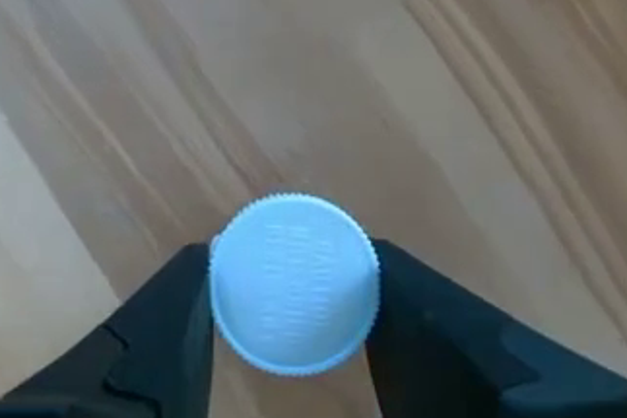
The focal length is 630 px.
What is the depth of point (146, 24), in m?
0.174
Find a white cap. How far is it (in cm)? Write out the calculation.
Position in the image: (292, 284)
Edges: (294, 195), (294, 376)
Span in the image = 376 - 195 = 181 px
Real span: about 2.6 cm
Distance from the camera = focal length * real span / span in the image = 630 * 2.6 / 181 = 9.0 cm
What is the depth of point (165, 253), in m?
0.168
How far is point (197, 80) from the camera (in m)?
0.171
